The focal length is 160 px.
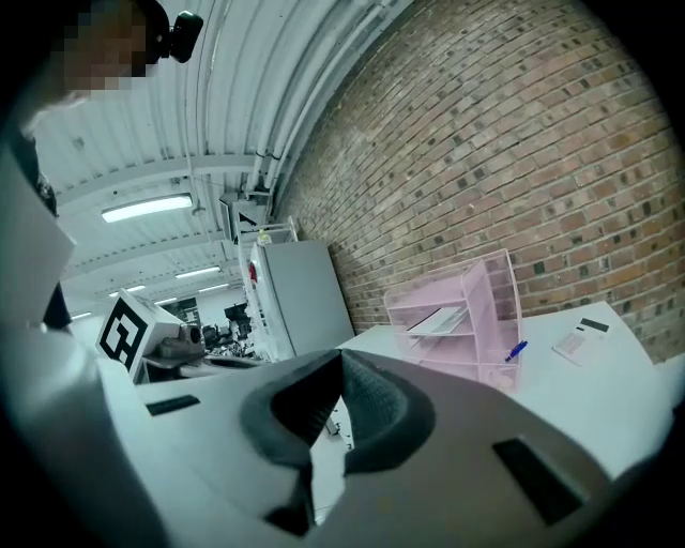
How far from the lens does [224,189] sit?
189.5 cm

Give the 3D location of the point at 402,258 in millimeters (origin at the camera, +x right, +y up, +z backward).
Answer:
(330, 63, -827)

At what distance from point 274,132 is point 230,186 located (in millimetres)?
1150

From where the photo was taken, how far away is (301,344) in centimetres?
96.1

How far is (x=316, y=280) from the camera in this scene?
113.4 centimetres

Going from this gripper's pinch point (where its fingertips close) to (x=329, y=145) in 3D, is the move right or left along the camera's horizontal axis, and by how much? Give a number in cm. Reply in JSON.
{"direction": "left", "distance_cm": 8.6}

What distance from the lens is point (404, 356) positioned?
0.42 m

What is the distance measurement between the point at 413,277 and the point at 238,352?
374.4 centimetres

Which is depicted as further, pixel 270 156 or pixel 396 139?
pixel 270 156

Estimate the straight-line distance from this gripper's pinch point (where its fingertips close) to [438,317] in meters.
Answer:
0.45

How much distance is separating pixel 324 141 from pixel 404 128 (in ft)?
2.44

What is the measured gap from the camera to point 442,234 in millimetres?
635

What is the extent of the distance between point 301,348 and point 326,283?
1.592ft

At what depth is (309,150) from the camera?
130.0 centimetres

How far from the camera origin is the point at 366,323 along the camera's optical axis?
116.5 cm

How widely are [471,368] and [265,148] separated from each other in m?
1.95

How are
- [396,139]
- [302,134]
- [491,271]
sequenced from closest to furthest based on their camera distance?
[491,271] → [396,139] → [302,134]

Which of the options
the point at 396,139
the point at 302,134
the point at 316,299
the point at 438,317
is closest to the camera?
the point at 438,317

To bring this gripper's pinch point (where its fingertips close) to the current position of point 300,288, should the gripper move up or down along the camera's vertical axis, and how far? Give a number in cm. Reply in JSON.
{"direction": "down", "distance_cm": 6.8}

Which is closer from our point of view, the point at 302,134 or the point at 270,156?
the point at 302,134

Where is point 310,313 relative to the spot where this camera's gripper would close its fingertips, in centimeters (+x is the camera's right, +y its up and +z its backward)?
(-19.4, -23.4, -94.6)

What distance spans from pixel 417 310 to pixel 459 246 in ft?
1.17

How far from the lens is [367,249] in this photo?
1.02m

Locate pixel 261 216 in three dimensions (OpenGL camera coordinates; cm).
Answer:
(-125.1, 84.7, -233.4)

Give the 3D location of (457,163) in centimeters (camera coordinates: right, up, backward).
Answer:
(47.5, 43.7, -50.1)

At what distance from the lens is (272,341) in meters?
1.26
